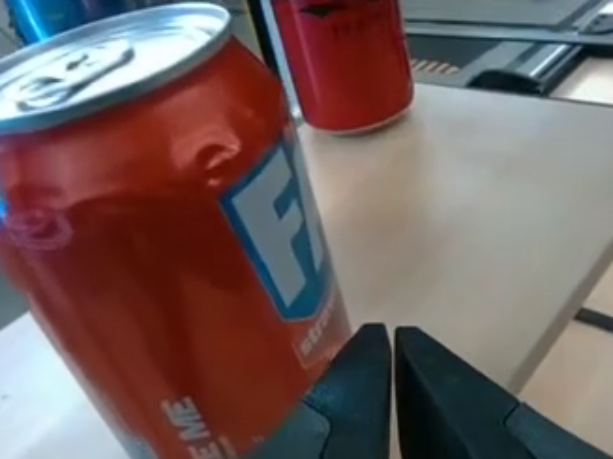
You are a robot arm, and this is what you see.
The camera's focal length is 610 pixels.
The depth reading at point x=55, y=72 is 109 millimeters.
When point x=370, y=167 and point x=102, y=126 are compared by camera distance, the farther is point x=370, y=167.
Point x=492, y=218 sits 245 millimeters from the camera.
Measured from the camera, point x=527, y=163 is 271 millimeters away.
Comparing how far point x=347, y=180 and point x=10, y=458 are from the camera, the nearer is point x=10, y=458.
